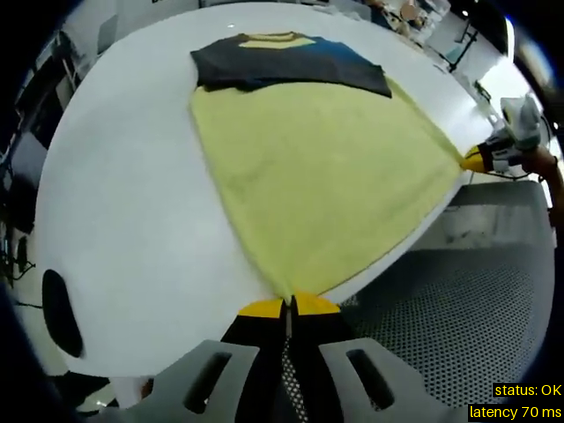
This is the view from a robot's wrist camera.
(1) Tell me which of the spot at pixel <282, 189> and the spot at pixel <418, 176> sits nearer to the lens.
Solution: the spot at pixel <282, 189>
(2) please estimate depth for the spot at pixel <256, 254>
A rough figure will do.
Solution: 13 cm
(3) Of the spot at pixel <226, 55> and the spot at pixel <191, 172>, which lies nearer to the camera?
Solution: the spot at pixel <191, 172>
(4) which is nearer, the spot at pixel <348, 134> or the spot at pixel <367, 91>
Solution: the spot at pixel <348, 134>
